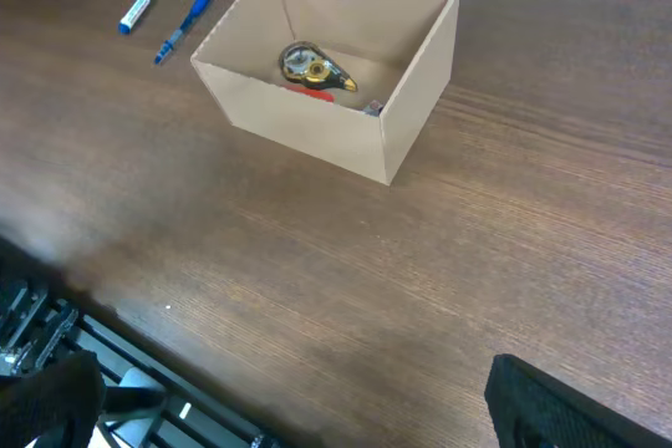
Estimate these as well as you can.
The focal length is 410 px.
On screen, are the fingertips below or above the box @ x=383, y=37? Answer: below
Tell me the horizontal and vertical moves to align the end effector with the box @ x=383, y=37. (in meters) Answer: right 0.085 / up 0.072
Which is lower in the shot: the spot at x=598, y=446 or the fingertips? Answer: the spot at x=598, y=446
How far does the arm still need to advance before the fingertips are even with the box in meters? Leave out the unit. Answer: 0.372
